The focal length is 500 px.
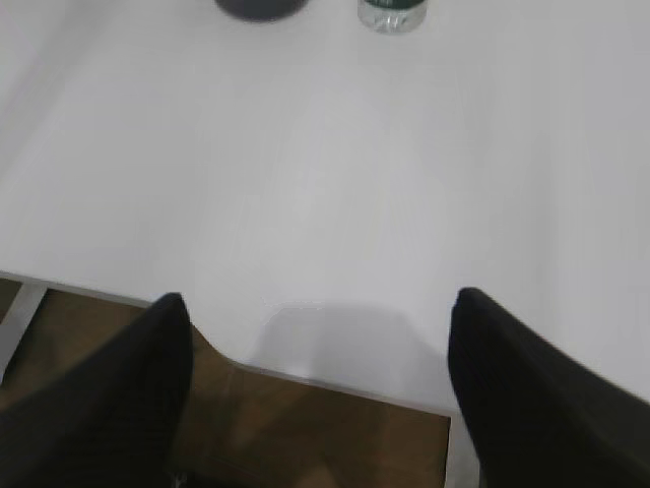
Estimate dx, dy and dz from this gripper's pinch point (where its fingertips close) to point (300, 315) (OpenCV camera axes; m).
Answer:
(-0.015, 0.027, 0.167)

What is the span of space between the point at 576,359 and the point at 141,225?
0.269 m

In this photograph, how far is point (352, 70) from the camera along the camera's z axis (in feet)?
1.260

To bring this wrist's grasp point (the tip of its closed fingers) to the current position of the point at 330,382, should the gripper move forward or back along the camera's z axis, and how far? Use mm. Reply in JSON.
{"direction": "forward", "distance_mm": 148}

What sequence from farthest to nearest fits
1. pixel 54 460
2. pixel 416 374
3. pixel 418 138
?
pixel 418 138 → pixel 416 374 → pixel 54 460

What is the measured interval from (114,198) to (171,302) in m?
0.249

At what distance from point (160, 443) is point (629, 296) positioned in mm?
277

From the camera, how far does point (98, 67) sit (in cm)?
39.5

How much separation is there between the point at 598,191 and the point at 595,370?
0.382 feet

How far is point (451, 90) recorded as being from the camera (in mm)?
369

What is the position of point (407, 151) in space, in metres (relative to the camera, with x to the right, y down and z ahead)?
(0.055, -0.051, 0.343)

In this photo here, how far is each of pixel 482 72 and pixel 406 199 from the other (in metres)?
0.130

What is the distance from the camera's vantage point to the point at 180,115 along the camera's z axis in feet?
1.205

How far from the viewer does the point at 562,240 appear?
305 millimetres

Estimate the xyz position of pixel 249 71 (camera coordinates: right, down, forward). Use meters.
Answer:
(-0.060, -0.119, 0.387)

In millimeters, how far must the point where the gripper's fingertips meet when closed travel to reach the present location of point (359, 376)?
160

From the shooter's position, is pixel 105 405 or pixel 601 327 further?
pixel 601 327

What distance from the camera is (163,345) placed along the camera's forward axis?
0.100m

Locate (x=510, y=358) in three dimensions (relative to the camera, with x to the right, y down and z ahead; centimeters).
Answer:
(3.2, 2.3, 8.8)

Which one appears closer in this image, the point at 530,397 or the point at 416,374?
the point at 530,397

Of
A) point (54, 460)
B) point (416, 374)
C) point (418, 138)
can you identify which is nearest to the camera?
point (54, 460)

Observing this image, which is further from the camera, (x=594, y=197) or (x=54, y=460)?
(x=594, y=197)

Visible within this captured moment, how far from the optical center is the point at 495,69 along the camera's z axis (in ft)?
1.241

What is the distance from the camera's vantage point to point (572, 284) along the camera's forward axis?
0.291m

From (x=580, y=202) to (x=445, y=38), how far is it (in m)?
0.170

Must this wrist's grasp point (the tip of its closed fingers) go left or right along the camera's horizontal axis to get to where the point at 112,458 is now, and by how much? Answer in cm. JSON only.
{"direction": "left", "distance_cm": 3.3}

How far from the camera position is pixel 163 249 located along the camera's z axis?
1.026ft
